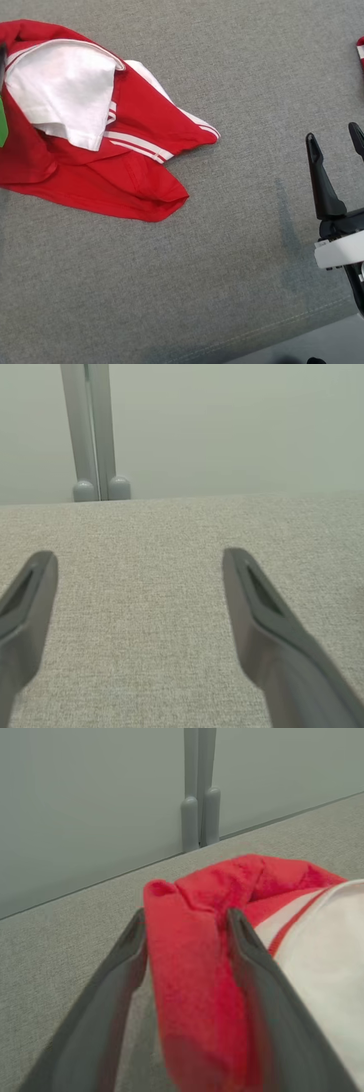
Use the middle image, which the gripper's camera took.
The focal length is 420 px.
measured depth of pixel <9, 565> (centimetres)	30.7
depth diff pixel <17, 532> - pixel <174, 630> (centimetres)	8.5
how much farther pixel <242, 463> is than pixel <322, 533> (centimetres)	34.7
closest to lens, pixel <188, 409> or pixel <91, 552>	pixel <91, 552>
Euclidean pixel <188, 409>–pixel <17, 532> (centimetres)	39.0
